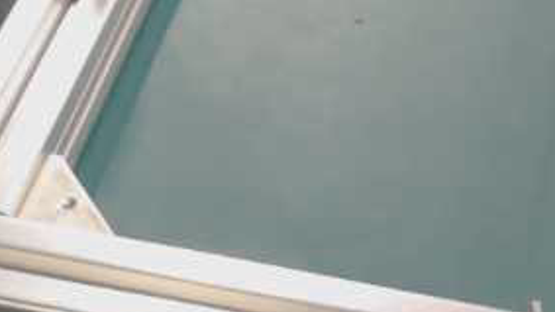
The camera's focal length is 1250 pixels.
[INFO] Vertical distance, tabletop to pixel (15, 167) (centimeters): 2.5
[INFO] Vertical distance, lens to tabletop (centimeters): 29.4
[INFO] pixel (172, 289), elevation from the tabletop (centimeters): 2.2
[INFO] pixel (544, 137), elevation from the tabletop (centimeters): 0.0
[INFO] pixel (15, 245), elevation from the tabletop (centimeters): 2.9
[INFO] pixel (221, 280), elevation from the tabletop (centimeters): 2.7
